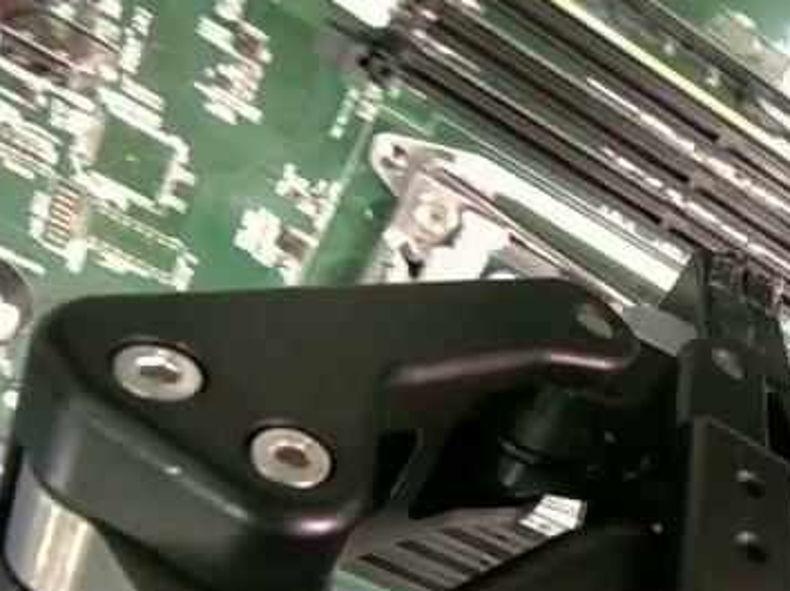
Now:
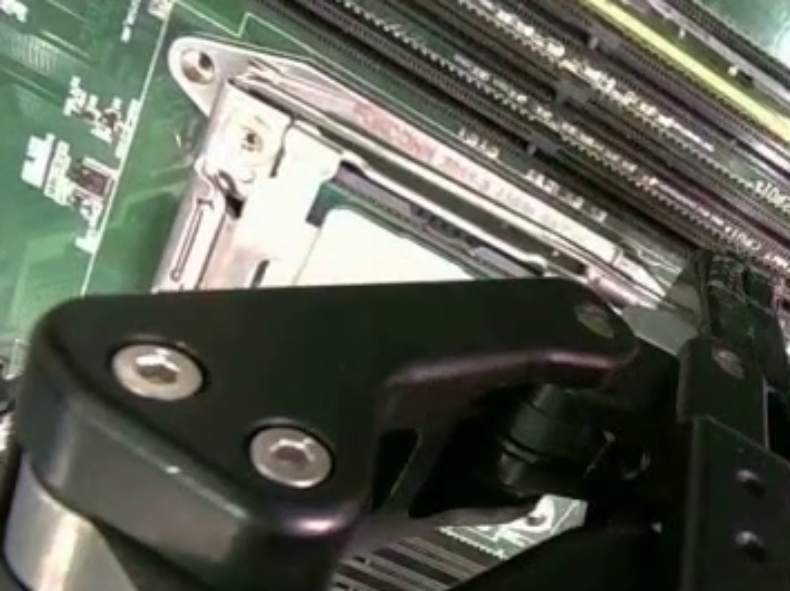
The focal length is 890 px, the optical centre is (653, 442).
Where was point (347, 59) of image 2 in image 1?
[516, 152]
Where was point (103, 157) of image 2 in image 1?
[305, 227]
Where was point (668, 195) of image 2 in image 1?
[772, 260]
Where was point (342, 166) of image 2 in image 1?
[507, 238]
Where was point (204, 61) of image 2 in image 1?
[397, 152]
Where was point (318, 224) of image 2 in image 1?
hidden
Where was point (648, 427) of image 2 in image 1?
on the gripper
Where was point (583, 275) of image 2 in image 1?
hidden
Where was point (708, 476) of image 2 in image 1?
on the gripper
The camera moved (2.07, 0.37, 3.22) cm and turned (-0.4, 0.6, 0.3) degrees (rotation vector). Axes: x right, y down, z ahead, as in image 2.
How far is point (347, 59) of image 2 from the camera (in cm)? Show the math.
In image 1: (516, 152)
Lens distortion: small
With the camera's turn undone = (516, 152) rotated by (0.4, -0.6, -0.3) degrees = (505, 145)
Disparity in x = 505 - 347 = 158 px
Pixels from centre = 505 - 653 = -148 px
Depth = (focal length * move right - pixels from centre * move ahead) / disparity = (890 * 2.07 - (-148) * 3.22) / 158 = (1842.3 - (-476.56)) / 158 = 2318.86 / 158 = 14.7 cm
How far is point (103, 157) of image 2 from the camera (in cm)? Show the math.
In image 1: (305, 227)
Lens distortion: too large to triangulate
Estimated depth ≈ 15.5 cm
